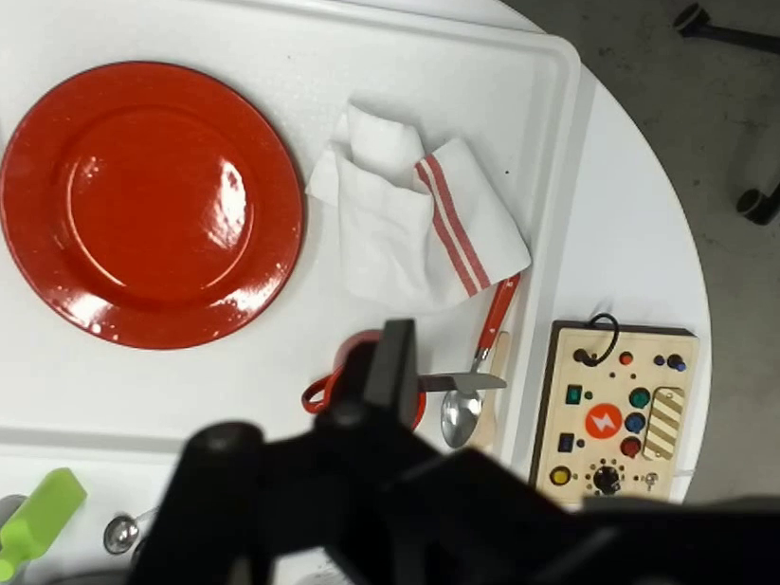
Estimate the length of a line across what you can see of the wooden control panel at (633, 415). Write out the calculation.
Physical span ≈ 15.0 cm
Edges: (542, 401), (684, 424)
Span in pixels = √((684 - 542)² + (424 - 401)²) = 144 px
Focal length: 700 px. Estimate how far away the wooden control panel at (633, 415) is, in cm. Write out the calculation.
Depth = focal length · physical span / span in pixels = 700 · 15.0 / 144 = 72.9 cm
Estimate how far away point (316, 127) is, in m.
0.634
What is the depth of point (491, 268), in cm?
63.3
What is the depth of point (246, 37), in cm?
60.7
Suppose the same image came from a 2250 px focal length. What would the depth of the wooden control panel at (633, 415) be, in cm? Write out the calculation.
Depth = focal length · physical span / span in pixels = 2250 · 15.0 / 144 = 234.4 cm
